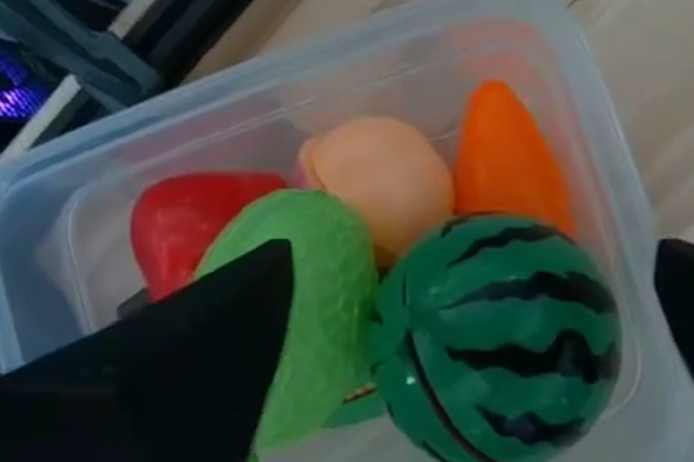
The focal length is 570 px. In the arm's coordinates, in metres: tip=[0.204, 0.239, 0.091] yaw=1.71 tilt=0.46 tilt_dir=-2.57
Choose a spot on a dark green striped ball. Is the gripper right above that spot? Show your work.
Dark green striped ball: at (503, 342)
Spot straight below the gripper: (486, 265)
Offset right in the image ≈ 0.003 m
Offset up in the image ≈ -0.016 m
Image right, in the arm's axes = (cos(yaw), sin(yaw)) = (cos(1.71), sin(1.71)) = (-0.139, 0.990)
Image up, in the arm's axes = (-sin(yaw), cos(yaw)) = (-0.990, -0.139)
Move = offset right * image right + offset up * image up = 0.003 * (-0.139, 0.990) + (-0.016) * (-0.990, -0.139) = (0.015, 0.005) m
Goal = tip + move = (0.204, 0.239) + (0.015, 0.005) = (0.219, 0.244) m
Length of the move = sqrt(0.015^2 + 0.005^2) = 0.016 m
Lined up (within 0.02 m)? 0.016 < 0.02, so yes
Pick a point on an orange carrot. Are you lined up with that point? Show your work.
Orange carrot: at (510, 159)
Spot straight below the gripper: (486, 265)
Offset right in the image ≈ 0.001 m
Offset up in the image ≈ 0.028 m
Image right, in the arm's axes = (cos(yaw), sin(yaw)) = (cos(1.71), sin(1.71)) = (-0.139, 0.990)
Image up, in the arm's axes = (-sin(yaw), cos(yaw)) = (-0.990, -0.139)
Move = offset right * image right + offset up * image up = 0.001 * (-0.139, 0.990) + 0.028 * (-0.990, -0.139) = (-0.028, -0.003) m
Goal = tip + move = (0.204, 0.239) + (-0.028, -0.003) = (0.176, 0.236) m
Length of the move = sqrt((-0.028)^2 + (-0.003)^2) = 0.028 m
Lined up (within 0.02 m)? 0.028 >= 0.02, so no
